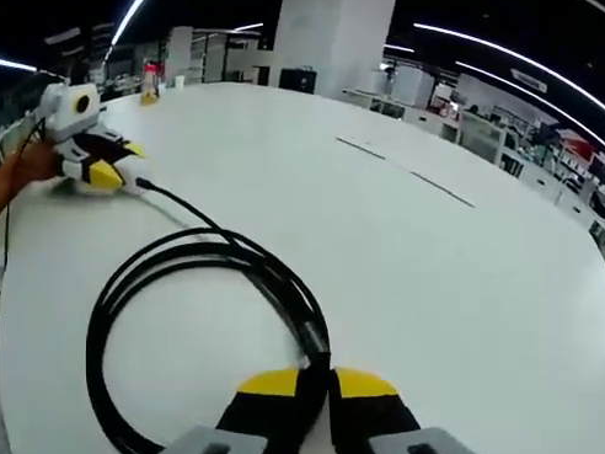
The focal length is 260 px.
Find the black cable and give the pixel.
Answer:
(155, 277)

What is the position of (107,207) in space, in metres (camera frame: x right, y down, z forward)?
(-0.219, -0.029, 0.231)

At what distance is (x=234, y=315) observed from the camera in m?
0.15

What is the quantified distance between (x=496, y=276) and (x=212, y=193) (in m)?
0.32

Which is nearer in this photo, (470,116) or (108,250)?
(108,250)

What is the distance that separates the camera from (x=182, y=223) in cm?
22.1

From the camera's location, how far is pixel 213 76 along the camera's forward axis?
6379mm

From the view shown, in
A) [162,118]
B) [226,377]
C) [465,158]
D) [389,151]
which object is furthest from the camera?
[465,158]

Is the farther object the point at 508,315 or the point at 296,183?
the point at 296,183

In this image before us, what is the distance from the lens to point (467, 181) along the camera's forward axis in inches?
18.33

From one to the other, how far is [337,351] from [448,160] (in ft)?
2.01

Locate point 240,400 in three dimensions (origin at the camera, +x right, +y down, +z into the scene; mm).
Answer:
(-22, 59, 73)

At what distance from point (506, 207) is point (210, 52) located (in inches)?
317.12

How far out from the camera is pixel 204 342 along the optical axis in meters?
0.13

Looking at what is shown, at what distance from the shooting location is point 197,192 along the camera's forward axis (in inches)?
10.61

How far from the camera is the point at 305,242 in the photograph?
8.59 inches

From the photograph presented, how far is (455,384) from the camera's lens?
11.9 cm

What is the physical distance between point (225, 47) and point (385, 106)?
606.8 cm

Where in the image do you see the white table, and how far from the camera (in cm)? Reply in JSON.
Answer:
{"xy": [426, 277], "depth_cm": 20.0}
